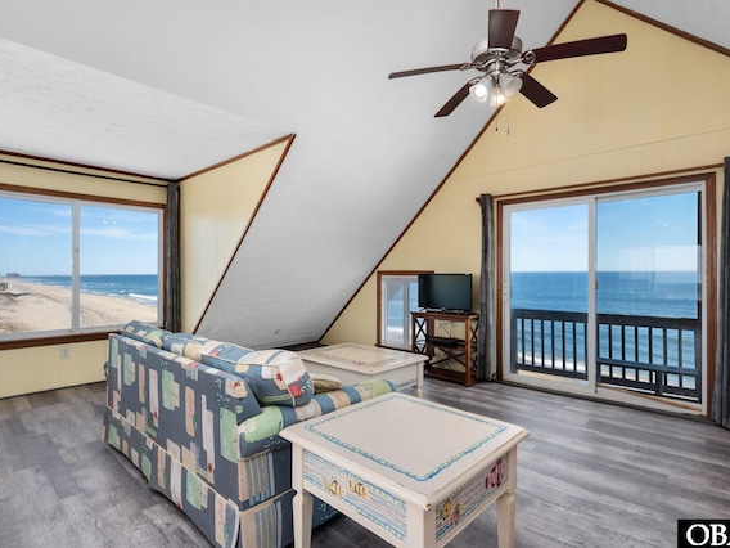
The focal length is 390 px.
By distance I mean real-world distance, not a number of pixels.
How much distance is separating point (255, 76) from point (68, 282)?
11.1 feet

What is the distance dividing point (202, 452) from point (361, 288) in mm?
4374

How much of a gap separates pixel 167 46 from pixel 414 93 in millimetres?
2112

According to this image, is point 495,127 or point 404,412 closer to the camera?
point 404,412

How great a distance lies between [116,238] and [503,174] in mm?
5171

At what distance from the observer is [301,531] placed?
1563 mm

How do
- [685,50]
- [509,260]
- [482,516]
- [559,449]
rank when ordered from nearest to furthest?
[482,516] < [559,449] < [685,50] < [509,260]

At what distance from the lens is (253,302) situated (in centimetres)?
511

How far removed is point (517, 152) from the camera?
4.45 metres

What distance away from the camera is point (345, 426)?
1.58 meters

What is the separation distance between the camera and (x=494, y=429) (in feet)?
5.04

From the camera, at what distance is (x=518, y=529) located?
77.4 inches

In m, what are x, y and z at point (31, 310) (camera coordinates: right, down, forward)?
(-3.63, 0.40, 4.27)

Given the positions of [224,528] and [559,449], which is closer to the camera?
[224,528]

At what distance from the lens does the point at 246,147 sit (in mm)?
3834

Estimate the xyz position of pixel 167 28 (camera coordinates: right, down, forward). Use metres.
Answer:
(-1.13, -1.41, 2.26)

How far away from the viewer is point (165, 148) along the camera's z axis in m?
3.88

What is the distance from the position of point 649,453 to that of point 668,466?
190 millimetres

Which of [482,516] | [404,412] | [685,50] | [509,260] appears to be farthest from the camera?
[509,260]

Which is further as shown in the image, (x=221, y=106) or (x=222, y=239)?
(x=222, y=239)

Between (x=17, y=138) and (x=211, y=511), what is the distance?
12.3 feet

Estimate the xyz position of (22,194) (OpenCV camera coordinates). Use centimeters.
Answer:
(-358, -83, 410)

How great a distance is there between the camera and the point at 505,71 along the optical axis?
7.24ft
